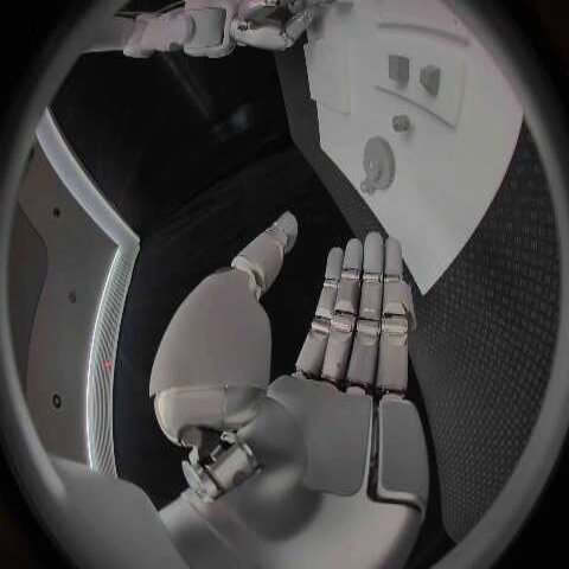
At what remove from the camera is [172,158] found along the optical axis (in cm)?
85.9

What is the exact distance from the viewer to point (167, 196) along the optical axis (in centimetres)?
104.0

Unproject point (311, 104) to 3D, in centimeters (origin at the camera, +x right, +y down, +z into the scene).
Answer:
(5.8, -34.8, 29.7)

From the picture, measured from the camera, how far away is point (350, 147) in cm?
23.0

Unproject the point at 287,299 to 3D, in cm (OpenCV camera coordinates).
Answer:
(0.2, 4.2, 62.8)

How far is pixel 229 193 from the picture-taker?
3.440ft

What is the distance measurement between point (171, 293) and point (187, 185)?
0.711m

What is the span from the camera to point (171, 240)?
1025 mm

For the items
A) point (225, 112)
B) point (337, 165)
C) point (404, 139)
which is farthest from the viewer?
point (225, 112)

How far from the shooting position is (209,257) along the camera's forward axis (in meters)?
0.861

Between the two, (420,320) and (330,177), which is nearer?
(420,320)

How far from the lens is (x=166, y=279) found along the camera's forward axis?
888 mm

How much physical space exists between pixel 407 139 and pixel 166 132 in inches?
46.42

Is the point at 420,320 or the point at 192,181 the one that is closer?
the point at 420,320

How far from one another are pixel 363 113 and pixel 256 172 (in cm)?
108.4

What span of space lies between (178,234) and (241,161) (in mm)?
642

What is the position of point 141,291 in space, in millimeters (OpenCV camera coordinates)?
(-1074, 32, 924)

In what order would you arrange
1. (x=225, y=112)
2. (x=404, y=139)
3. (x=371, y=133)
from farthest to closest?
(x=225, y=112) > (x=371, y=133) > (x=404, y=139)

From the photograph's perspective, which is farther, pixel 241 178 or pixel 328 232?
pixel 241 178

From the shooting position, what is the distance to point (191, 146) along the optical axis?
2.823 ft

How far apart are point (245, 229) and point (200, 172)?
0.625 metres

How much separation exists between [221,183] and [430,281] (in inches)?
53.70

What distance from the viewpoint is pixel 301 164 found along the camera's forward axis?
3.351 feet
